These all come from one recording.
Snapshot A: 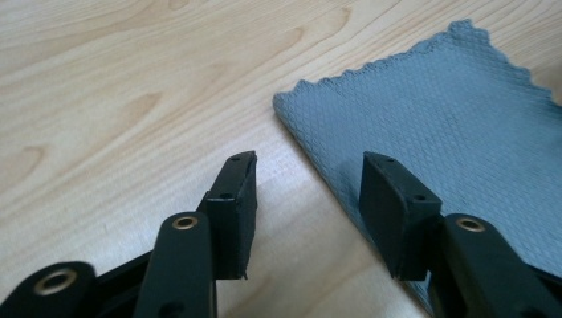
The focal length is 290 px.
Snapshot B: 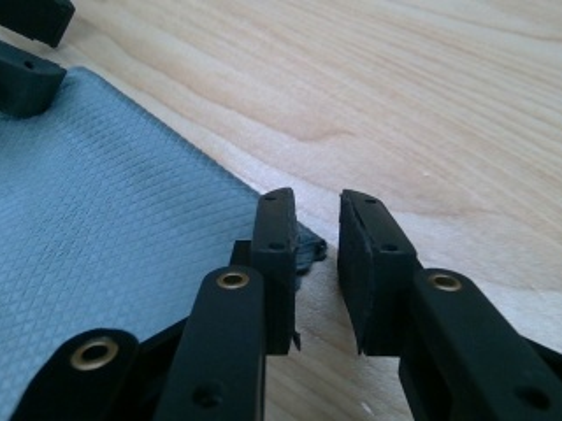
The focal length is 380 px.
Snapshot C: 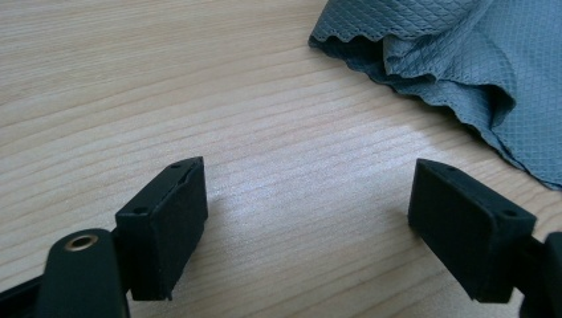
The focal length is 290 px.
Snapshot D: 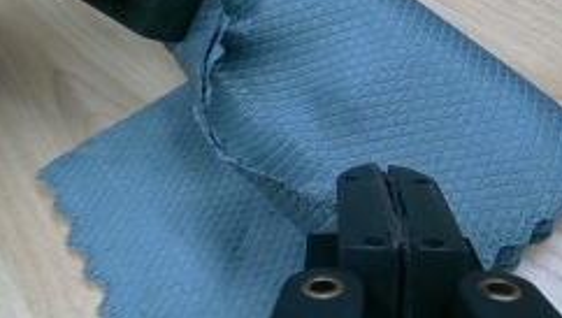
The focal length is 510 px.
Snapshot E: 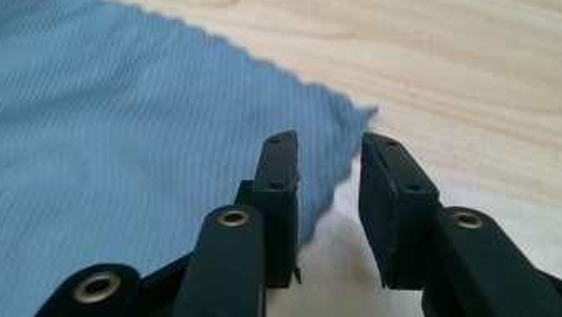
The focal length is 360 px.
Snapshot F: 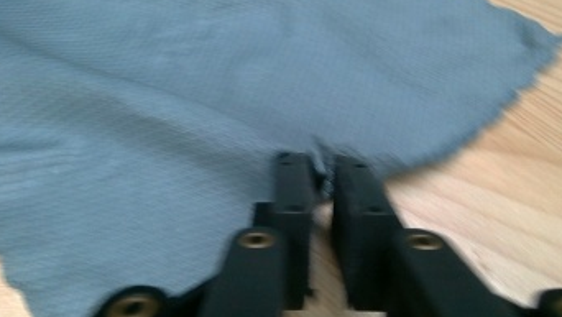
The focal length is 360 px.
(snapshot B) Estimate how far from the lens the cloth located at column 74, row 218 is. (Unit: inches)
About 4.3 inches.

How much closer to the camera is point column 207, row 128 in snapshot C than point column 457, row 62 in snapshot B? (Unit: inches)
1.2 inches.

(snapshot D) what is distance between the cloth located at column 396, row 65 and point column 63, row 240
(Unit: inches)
About 4.4 inches.

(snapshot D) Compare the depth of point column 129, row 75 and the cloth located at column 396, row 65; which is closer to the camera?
The cloth located at column 396, row 65.

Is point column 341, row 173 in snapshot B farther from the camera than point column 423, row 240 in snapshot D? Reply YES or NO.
YES.

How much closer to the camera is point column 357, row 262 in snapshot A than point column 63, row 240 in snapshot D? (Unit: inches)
2.3 inches.

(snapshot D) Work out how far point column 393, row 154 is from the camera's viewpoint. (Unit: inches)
About 4.8 inches.

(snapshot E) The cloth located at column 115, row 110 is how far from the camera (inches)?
About 6.2 inches.

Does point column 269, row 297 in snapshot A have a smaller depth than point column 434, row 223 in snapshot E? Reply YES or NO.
NO.

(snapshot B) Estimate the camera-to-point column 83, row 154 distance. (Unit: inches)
About 4.8 inches.

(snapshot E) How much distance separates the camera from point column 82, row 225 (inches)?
About 5.2 inches.

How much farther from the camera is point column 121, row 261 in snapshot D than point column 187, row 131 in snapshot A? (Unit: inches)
0.9 inches.

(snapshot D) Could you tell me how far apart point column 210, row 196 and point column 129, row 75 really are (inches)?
About 3.0 inches.

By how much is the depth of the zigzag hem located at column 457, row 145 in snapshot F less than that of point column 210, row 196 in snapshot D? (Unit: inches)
1.0 inches.

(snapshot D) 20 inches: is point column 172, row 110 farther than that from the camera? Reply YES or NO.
NO.

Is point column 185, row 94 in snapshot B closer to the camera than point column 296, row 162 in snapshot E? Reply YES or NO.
NO.

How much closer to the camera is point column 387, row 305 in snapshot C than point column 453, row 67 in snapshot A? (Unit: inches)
2.0 inches.

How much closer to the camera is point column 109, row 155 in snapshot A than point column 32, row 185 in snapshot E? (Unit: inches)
1.0 inches.

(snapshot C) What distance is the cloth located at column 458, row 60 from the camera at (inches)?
About 4.7 inches.

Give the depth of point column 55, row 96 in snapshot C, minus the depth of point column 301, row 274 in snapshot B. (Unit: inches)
0.9 inches.

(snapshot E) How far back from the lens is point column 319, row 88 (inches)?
About 6.1 inches.

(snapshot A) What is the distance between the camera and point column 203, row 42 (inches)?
About 5.9 inches.

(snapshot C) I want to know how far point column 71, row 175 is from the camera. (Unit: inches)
About 4.3 inches.

